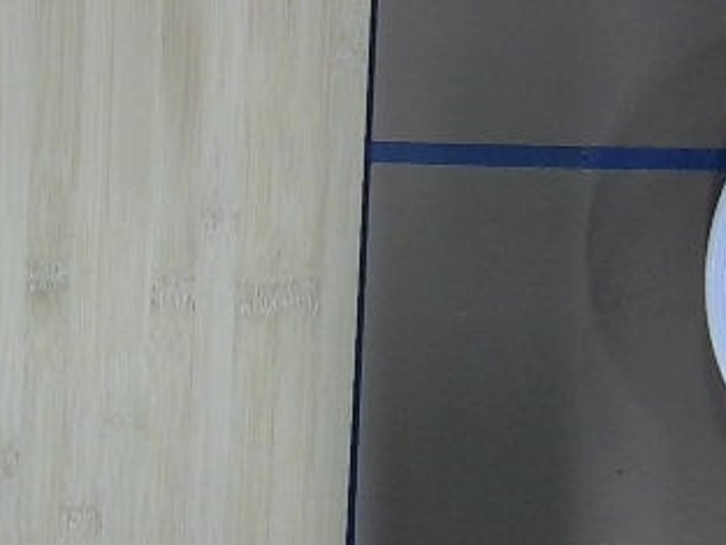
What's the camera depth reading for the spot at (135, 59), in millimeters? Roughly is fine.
Somewhere near 470 mm.
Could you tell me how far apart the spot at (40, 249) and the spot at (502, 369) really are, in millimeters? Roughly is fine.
Estimated: 219 mm.
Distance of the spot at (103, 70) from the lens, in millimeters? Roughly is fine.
The depth is 470 mm.
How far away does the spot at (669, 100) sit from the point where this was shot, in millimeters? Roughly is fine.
Around 495 mm.
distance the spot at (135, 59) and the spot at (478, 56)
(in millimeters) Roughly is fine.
approx 154 mm
